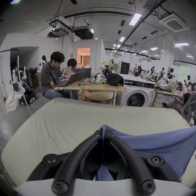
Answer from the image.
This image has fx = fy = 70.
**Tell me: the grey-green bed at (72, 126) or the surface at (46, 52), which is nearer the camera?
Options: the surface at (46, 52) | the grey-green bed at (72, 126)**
the grey-green bed at (72, 126)

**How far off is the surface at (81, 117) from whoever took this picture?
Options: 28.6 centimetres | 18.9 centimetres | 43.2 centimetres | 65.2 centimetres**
65.2 centimetres

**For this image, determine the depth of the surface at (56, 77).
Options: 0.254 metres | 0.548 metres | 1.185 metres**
1.185 metres

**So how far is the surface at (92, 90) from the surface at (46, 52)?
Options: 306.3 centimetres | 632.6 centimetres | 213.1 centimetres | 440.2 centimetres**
440.2 centimetres

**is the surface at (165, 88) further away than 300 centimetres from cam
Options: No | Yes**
No

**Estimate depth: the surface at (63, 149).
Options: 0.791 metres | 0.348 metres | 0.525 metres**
0.348 metres

